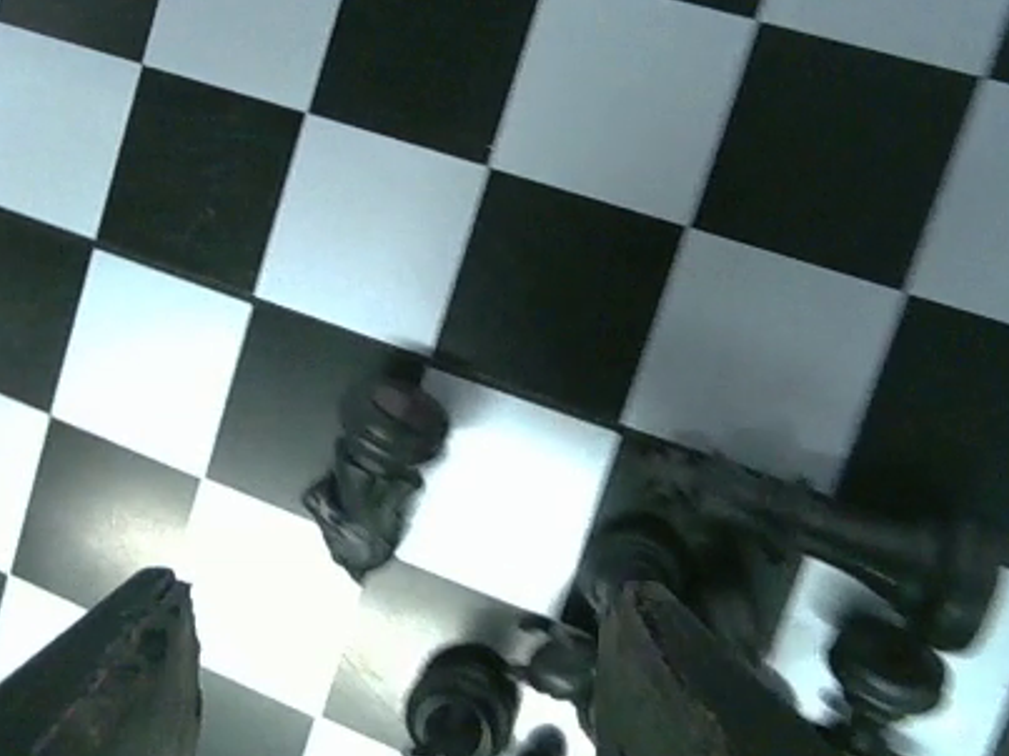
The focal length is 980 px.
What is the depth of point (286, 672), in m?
0.167
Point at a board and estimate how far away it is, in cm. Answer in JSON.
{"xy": [692, 68], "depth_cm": 14.5}
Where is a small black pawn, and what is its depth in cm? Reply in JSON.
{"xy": [391, 424], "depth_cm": 15.0}
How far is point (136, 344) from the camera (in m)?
0.171
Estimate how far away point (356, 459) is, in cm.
15.4
